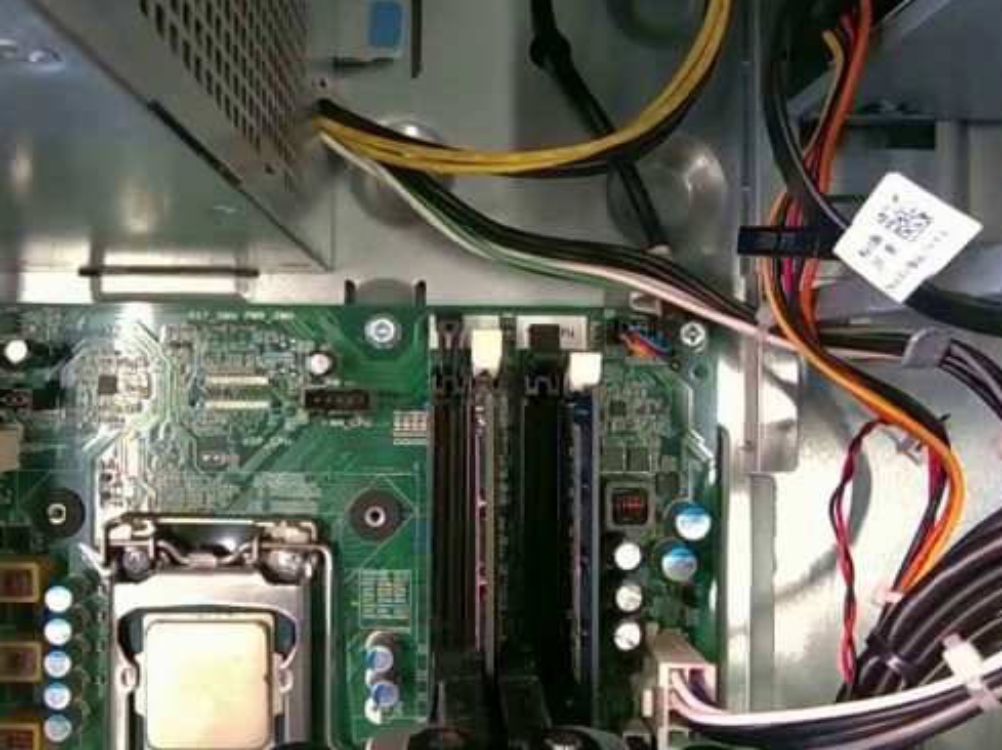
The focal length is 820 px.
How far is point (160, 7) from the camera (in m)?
0.079
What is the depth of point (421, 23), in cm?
20.2
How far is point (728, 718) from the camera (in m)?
0.150
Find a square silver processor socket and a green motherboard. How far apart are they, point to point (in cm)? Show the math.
Square silver processor socket: at (207, 699), depth ≈ 18.4 cm
Green motherboard: at (117, 550), depth ≈ 18.7 cm
Gap in the image plane ≈ 4.0 cm
Depth gap = 18.7 - 18.4 = 0.3 cm
Total distance = sqrt(gap in the image plane^2 + depth gap^2) = sqrt(4.0^2 + 0.3^2) = 4.0 cm
